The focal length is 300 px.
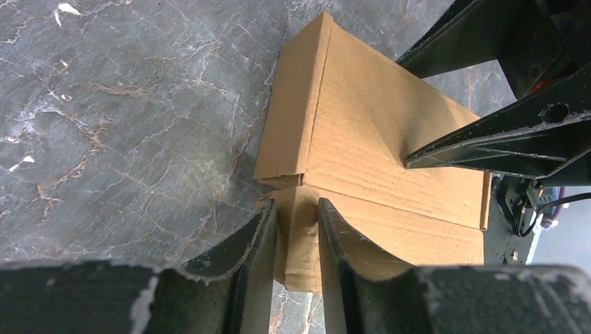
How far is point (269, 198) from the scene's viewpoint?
0.153 meters

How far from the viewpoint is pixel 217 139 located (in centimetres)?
17.5

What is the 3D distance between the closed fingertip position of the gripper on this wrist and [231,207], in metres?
0.047

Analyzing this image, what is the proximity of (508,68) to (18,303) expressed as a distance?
0.819 feet

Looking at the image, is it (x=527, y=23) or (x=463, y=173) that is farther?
(x=463, y=173)

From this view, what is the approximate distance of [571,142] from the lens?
149mm

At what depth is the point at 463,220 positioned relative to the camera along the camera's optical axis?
22.0 centimetres

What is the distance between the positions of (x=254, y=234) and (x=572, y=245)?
593 mm

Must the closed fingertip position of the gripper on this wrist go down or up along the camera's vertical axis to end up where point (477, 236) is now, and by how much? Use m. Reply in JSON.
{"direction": "down", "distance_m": 0.034}

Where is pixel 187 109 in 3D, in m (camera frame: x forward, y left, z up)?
(0.166, 0.062, 0.032)

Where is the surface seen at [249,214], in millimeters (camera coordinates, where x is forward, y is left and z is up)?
(182, 30, -28)

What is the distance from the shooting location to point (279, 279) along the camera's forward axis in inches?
5.40

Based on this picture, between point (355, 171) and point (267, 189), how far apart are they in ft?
0.190

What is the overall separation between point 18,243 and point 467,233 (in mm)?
262

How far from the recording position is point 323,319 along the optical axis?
8.10 inches

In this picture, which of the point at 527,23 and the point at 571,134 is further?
the point at 527,23

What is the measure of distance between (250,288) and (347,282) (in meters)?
0.023

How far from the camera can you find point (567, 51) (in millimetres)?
150

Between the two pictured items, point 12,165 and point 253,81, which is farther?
point 253,81

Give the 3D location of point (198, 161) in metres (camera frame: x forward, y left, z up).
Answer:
(0.168, 0.057, 0.003)

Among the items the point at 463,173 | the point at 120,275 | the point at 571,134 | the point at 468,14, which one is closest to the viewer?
the point at 120,275

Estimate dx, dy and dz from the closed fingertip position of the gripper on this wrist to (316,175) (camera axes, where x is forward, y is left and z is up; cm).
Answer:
(0.0, -1.0, 1.5)

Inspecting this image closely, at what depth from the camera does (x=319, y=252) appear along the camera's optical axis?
14.3 centimetres

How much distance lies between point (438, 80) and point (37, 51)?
12.24 inches

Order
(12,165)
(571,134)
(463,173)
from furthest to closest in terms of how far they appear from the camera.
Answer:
1. (463,173)
2. (571,134)
3. (12,165)

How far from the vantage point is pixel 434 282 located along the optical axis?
0.104 feet

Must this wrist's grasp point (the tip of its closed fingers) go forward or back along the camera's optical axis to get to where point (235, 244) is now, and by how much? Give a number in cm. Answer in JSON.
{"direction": "back", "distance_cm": 6.1}
